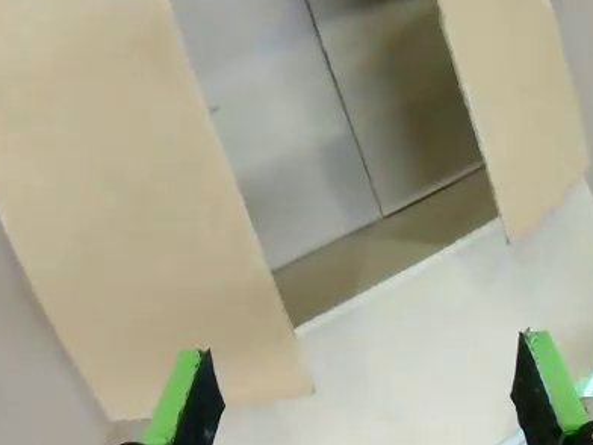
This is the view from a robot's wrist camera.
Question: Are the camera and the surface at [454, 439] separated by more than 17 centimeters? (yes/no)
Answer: Yes

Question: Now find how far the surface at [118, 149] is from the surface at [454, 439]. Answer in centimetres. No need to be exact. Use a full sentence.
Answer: The surface at [454, 439] and the surface at [118, 149] sit about 26 centimeters from each other.

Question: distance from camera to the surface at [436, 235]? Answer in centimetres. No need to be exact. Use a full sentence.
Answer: The surface at [436, 235] appears at a camera distance of 36 centimeters.

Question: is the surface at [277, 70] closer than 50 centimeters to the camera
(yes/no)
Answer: Yes

